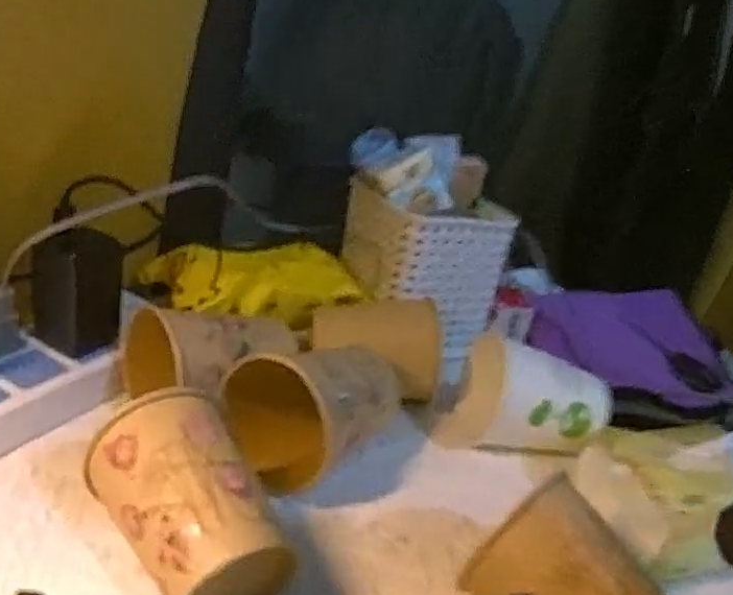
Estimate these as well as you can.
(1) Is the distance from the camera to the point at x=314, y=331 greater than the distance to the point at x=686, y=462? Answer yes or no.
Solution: Yes
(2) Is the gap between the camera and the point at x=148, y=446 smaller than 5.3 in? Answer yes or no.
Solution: No
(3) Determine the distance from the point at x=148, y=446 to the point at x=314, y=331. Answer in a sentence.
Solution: The segment joining the point at x=148, y=446 and the point at x=314, y=331 has a length of 6.6 in.
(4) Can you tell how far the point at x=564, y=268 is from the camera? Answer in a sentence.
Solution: The camera sees the point at x=564, y=268 at a depth of 44.3 in.
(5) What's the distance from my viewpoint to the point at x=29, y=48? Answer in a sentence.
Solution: The point at x=29, y=48 is at a depth of 11.3 in.
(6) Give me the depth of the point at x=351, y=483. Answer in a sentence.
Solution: The point at x=351, y=483 appears at a camera distance of 13.1 in.
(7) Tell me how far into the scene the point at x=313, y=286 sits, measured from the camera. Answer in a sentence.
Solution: Measured from the camera, the point at x=313, y=286 is 16.7 in away.
